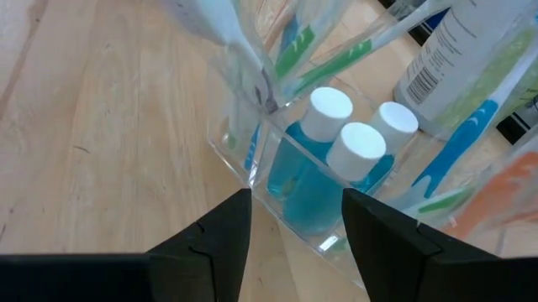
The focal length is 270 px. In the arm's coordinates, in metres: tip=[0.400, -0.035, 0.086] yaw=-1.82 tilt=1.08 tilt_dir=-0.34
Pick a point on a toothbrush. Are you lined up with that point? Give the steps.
Toothbrush: pixel (361, 46)
Spot straight below the gripper: (265, 267)
Gap right in the picture: about 0.036 m
Gap up in the picture: about 0.086 m
Picture right, in the arm's axes = (cos(yaw), sin(yaw)) = (cos(-1.82), sin(-1.82)) = (-0.247, -0.969)
Picture up, in the arm's axes = (-sin(yaw), cos(yaw)) = (0.969, -0.247)
Move = gap right * picture right + gap up * picture up = 0.036 * (-0.247, -0.969) + 0.086 * (0.969, -0.247) = (0.074, -0.056) m
Target = tip + move = (0.400, -0.035) + (0.074, -0.056) = (0.474, -0.091) m
Length of the move = sqrt(0.074^2 + (-0.056)^2) = 0.093 m
Lined up (within 0.02 m)? 0.093 >= 0.02, so no
